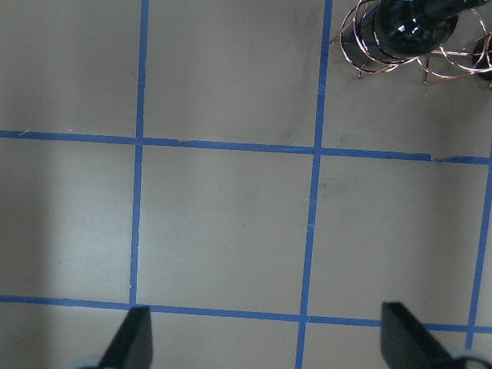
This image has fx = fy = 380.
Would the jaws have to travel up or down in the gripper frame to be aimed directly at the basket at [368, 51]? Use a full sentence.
In gripper coordinates, the vertical direction toward the basket at [368, 51] is up.
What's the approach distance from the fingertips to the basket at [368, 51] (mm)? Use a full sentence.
The axial distance from the jaws to the basket at [368, 51] is 246 mm.
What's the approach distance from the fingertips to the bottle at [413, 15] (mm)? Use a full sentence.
The axial distance from the jaws to the bottle at [413, 15] is 177 mm.
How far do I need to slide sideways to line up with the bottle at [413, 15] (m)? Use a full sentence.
The lateral move that lines the hand up with the bottle at [413, 15] is 0.139 m to the right.
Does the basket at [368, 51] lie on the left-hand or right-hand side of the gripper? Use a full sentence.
Relative to the gripper, the basket at [368, 51] is on the right.
